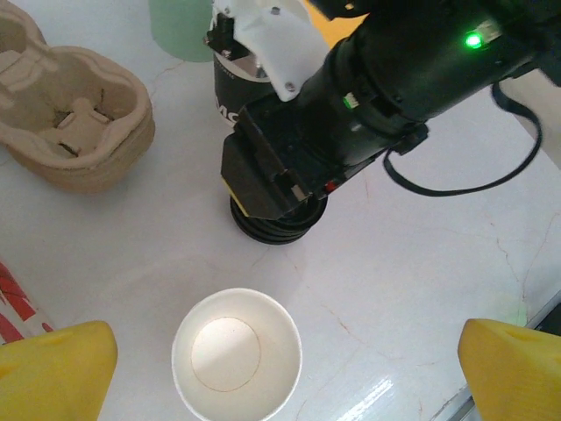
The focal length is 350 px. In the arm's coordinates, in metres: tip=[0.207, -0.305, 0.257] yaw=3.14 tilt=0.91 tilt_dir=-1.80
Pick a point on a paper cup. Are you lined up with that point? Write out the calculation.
Paper cup: pixel (237, 364)
Where the gripper would land if lowered straight down: (215, 358)
Gap right in the picture ≈ 0.020 m
Gap up in the picture ≈ -0.005 m
Picture right, in the arm's axes = (cos(yaw), sin(yaw)) = (cos(3.14), sin(3.14)) = (-1.000, 0.002)
Picture up, in the arm's axes = (-sin(yaw), cos(yaw)) = (-0.002, -1.000)
Move = gap right × picture right + gap up × picture up = 0.020 × (-1.000, 0.002) + (-0.005) × (-0.002, -1.000) = (-0.020, 0.005) m
Target = tip + move = (0.207, -0.305) + (-0.020, 0.005) = (0.187, -0.300) m
Distance to move = √((-0.020)² + 0.005²) = 0.021 m
Lined up (within 0.02 m)? 0.021 ≥ 0.02, so no
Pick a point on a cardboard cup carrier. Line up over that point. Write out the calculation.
Cardboard cup carrier: pixel (70, 132)
Where the gripper would land if lowered straight down: (215, 358)
Gap right in the picture ≈ -0.143 m
Gap up in the picture ≈ 0.183 m
Picture right, in the arm's axes = (cos(yaw), sin(yaw)) = (cos(3.14), sin(3.14)) = (-1.000, 0.002)
Picture up, in the arm's axes = (-sin(yaw), cos(yaw)) = (-0.002, -1.000)
Move = gap right × picture right + gap up × picture up = -0.143 × (-1.000, 0.002) + 0.183 × (-0.002, -1.000) = (0.143, -0.183) m
Target = tip + move = (0.207, -0.305) + (0.143, -0.183) = (0.350, -0.488) m
Distance to move = √(0.143² + (-0.183)²) = 0.232 m
Lined up before the move (within 0.02 m)? 0.232 ≥ 0.02, so no
